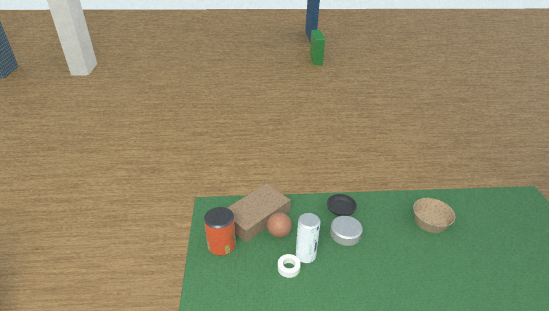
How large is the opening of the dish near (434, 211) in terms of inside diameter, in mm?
110 mm
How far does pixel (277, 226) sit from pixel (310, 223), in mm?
127 mm
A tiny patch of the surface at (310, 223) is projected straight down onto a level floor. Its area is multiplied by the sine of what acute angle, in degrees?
87°
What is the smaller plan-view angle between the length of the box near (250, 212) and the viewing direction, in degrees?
45°
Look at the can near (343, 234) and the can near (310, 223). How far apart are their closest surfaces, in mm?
67 mm
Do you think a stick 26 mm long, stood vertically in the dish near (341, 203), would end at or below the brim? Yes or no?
no
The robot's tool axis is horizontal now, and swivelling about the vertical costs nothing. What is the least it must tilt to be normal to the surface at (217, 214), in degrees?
90°
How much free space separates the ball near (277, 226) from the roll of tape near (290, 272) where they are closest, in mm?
56 mm
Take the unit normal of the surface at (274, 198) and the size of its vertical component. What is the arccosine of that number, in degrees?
0°
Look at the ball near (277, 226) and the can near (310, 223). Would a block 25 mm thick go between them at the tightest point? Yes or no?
yes
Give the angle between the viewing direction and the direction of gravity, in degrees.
53°
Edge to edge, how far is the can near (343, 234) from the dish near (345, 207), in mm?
15 mm
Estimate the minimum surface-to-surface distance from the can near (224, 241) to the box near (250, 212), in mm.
16 mm
